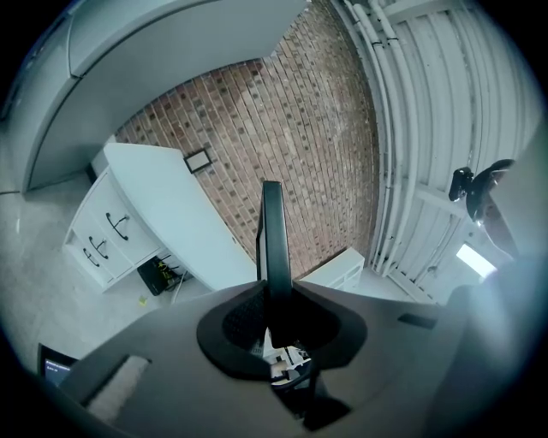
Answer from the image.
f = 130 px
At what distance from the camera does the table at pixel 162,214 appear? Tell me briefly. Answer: The table at pixel 162,214 appears at a camera distance of 330 mm.
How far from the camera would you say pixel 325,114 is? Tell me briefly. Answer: Pixel 325,114 sits 841 mm from the camera.
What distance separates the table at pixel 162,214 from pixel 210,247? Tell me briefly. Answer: Going straight from the table at pixel 162,214 to pixel 210,247 covers 269 mm.
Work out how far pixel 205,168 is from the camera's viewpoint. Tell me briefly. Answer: The z-distance from the camera to pixel 205,168 is 763 mm.
